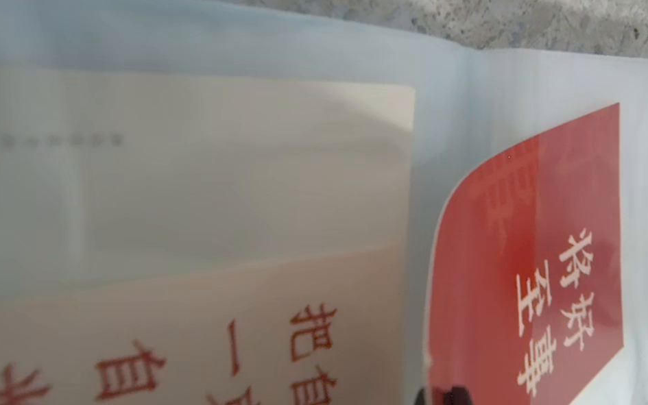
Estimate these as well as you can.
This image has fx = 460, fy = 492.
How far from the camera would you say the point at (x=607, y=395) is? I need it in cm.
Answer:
approx. 16.6 centimeters
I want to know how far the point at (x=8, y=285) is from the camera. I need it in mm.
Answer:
approx. 87 millimeters
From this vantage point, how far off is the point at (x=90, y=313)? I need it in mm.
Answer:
approx. 90 millimeters
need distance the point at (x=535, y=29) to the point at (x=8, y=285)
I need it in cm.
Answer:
approx. 14.6 centimeters
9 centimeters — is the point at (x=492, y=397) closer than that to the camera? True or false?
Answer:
false
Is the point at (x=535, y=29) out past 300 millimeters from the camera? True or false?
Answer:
false
